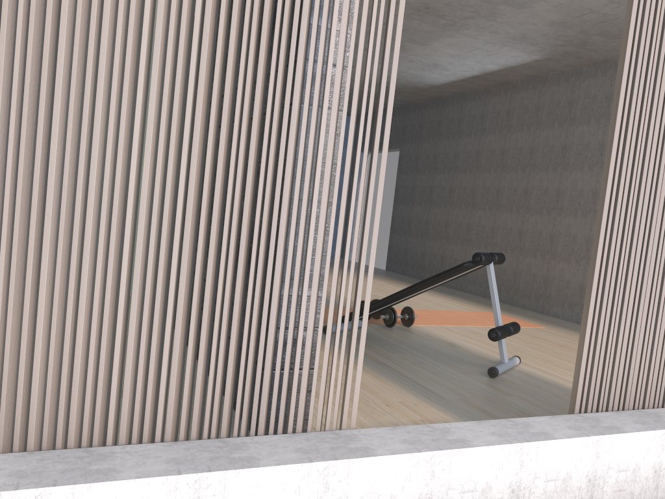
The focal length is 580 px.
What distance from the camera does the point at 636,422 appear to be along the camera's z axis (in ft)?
6.93

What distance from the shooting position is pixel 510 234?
712 centimetres

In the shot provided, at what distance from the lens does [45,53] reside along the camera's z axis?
1306mm

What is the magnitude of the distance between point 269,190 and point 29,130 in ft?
1.93

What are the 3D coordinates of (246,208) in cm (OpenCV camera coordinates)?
(-23, -11, 154)

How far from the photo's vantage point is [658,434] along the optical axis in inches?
80.7

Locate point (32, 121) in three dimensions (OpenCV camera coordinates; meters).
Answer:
(-0.69, -0.29, 1.33)

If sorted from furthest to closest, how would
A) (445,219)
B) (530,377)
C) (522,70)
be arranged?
(445,219) > (522,70) > (530,377)

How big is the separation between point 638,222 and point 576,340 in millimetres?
3225

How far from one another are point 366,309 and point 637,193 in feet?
4.02

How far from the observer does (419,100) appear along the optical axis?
9.03 metres

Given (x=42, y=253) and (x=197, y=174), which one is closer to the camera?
(x=42, y=253)

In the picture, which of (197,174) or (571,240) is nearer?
(197,174)

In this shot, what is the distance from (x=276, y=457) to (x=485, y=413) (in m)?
1.65

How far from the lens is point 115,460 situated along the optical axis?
4.48 ft

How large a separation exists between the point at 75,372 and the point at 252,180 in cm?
65

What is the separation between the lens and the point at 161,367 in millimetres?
1544

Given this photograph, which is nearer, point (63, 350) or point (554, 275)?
point (63, 350)

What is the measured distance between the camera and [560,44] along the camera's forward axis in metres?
5.64

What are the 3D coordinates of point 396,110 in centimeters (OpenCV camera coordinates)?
(109, -237, 983)

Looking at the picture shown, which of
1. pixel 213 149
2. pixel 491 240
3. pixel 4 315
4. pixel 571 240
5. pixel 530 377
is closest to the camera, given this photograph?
pixel 4 315

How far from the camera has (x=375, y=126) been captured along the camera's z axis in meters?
1.70

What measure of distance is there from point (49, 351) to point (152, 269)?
303 mm
